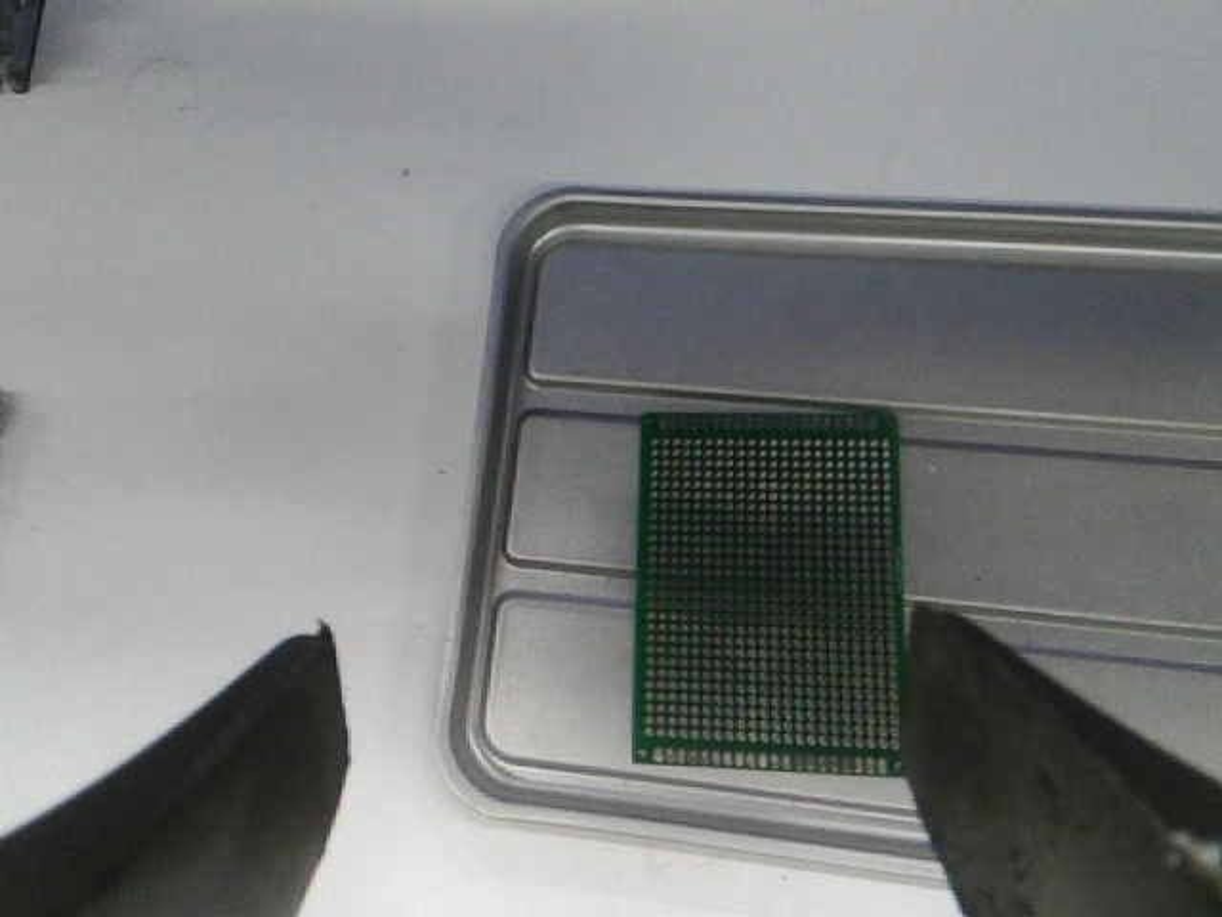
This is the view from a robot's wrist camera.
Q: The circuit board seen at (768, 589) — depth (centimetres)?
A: 21.7 cm.
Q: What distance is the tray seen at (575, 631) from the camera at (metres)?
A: It's about 0.220 m away.
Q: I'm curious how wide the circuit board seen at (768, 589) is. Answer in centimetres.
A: About 6.1 cm across.
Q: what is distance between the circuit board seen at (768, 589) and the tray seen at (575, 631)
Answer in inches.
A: 1.8 in or so.
